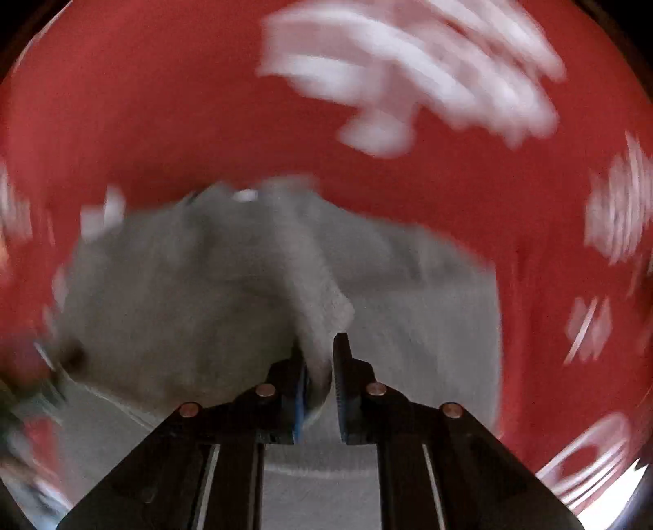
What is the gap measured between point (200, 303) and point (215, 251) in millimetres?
34

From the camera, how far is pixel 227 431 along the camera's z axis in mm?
63

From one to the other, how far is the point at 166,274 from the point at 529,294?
30.1 cm

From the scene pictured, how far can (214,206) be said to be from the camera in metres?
0.154

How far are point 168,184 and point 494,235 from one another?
0.296 meters

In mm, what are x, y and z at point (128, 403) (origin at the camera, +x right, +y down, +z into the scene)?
(-129, 84, 116)

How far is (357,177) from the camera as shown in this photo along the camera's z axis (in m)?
0.175

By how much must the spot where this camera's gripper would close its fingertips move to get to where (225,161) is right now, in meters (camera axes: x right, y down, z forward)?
(-0.075, -0.127, 0.041)

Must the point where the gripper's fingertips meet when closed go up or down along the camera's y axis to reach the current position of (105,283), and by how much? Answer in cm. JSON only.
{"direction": "up", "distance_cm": 3.2}

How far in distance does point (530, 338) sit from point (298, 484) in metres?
0.211

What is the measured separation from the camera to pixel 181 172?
0.175 m

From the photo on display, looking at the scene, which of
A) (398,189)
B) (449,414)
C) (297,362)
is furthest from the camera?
(398,189)

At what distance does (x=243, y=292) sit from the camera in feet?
0.475

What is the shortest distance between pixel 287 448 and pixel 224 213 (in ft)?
0.492

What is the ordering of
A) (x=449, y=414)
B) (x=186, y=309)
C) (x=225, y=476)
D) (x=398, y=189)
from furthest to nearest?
(x=398, y=189) → (x=186, y=309) → (x=449, y=414) → (x=225, y=476)

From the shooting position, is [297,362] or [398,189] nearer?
[297,362]

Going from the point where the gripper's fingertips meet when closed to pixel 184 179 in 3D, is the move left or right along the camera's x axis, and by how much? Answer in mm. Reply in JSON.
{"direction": "left", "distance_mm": 117}

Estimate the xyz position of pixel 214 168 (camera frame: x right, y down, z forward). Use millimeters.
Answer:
(-84, -87, 174)

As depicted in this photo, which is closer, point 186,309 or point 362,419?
point 362,419

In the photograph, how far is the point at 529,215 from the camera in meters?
0.176

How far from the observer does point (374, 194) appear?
0.181 m

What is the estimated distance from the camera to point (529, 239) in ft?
0.624

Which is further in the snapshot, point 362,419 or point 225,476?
point 362,419

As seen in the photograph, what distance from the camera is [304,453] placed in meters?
0.116

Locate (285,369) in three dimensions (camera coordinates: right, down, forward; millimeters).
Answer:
(-14, 37, 96)

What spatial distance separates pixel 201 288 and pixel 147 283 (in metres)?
0.046

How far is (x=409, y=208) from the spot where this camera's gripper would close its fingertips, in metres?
0.127
